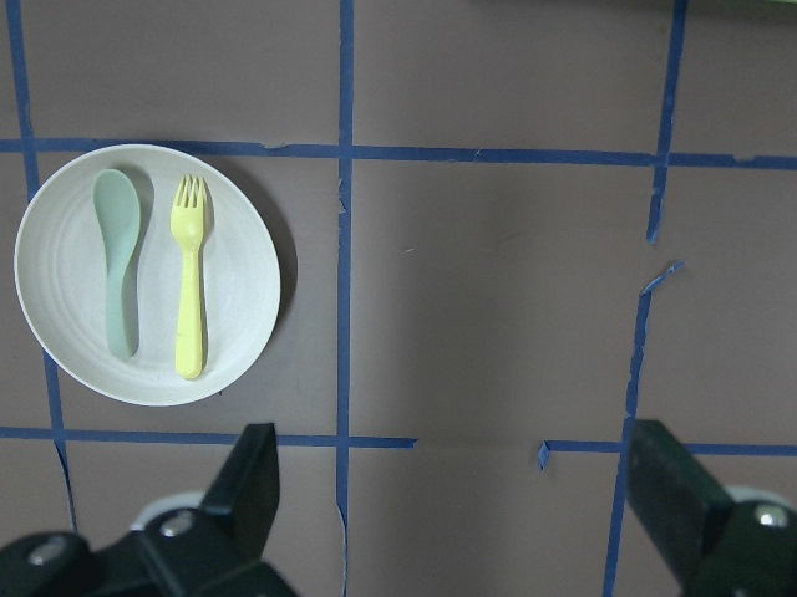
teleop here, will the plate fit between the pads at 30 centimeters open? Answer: Yes.
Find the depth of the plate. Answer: 44 centimeters.
